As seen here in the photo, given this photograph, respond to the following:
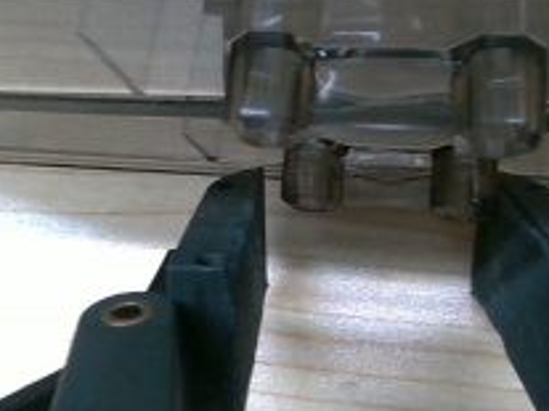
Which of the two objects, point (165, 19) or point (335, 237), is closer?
point (165, 19)

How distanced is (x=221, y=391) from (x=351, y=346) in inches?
1.63

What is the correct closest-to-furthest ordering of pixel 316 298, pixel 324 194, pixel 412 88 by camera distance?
pixel 412 88 → pixel 324 194 → pixel 316 298

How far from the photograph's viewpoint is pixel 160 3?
0.198 ft

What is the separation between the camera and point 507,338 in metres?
0.080

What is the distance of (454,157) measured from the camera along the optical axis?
7.8 centimetres

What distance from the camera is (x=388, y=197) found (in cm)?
11.3

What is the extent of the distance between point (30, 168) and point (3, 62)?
2.71 inches

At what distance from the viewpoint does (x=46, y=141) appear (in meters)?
0.100

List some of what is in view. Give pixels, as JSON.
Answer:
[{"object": "clear drawer handle", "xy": [385, 99]}]

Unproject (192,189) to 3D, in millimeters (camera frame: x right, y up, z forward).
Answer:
(-17, 3, 121)

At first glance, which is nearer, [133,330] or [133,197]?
[133,330]

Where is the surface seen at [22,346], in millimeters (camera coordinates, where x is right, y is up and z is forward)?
(-52, -29, 125)

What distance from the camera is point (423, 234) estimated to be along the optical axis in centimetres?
11.1

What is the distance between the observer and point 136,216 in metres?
0.125

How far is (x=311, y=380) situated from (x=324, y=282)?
0.061 feet

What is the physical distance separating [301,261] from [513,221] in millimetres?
48

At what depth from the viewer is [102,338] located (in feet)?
0.211
